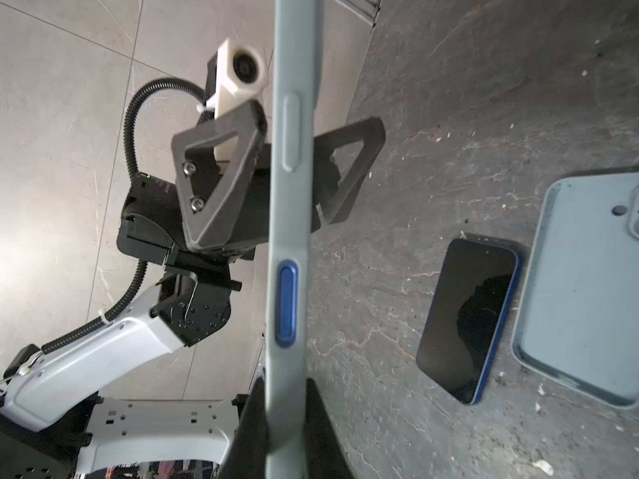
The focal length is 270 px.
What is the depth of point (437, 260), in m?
0.332
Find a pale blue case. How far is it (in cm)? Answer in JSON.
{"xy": [603, 273], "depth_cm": 20.4}
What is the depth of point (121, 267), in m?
0.613
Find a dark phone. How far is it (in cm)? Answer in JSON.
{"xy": [478, 280], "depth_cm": 27.7}
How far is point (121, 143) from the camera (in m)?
0.553
